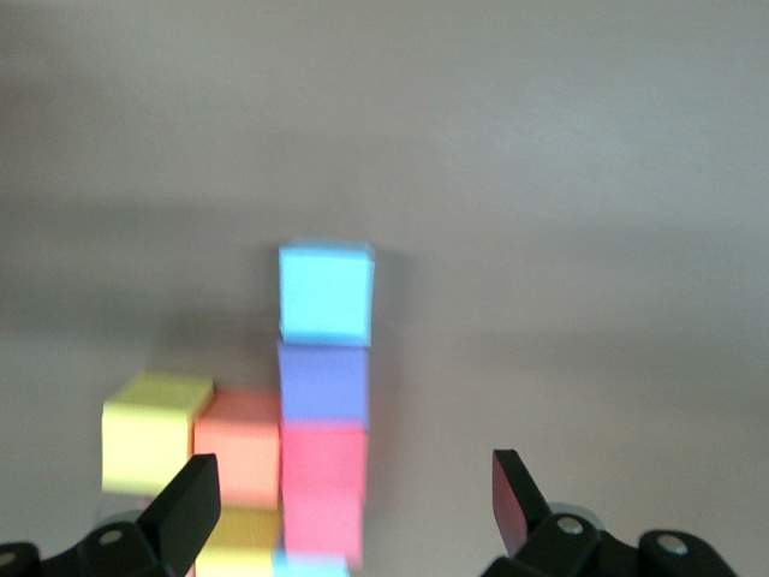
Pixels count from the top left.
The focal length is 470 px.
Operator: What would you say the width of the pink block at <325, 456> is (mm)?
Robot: About 62 mm.
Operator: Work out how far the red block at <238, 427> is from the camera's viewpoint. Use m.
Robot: I'd estimate 0.340 m.
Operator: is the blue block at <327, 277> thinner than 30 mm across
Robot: No.
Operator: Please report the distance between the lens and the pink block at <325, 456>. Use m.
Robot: I'd estimate 0.341 m.
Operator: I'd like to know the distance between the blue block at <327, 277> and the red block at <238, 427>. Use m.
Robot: My estimate is 0.134 m.
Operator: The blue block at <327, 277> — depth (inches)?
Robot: I'd estimate 12.0 in.
